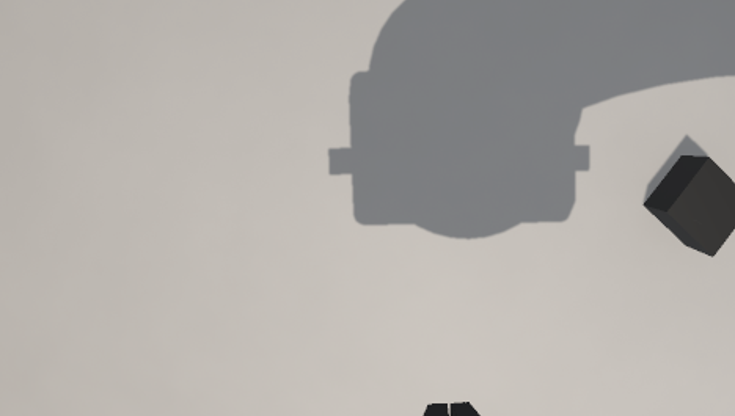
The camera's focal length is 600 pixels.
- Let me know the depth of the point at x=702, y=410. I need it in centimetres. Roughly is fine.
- 25 cm
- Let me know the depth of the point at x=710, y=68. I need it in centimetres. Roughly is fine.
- 24 cm
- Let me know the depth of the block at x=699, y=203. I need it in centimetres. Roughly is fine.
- 22 cm
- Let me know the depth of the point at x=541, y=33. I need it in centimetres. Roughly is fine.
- 25 cm
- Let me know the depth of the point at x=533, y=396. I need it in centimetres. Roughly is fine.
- 26 cm
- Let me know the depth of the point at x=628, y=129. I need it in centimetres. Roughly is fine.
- 25 cm
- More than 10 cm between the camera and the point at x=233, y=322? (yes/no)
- Yes
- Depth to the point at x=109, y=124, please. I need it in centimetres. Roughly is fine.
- 27 cm
